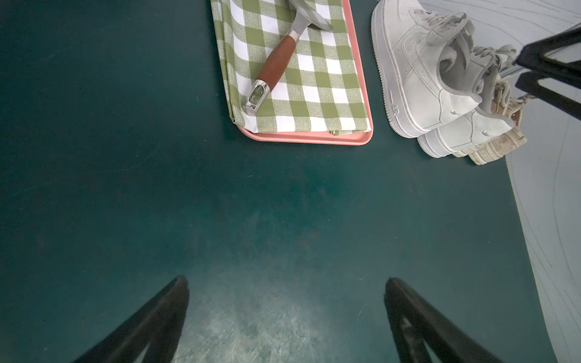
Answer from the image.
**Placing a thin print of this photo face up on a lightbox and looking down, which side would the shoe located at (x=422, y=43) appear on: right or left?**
Right.

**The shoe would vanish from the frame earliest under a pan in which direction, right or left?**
Left.

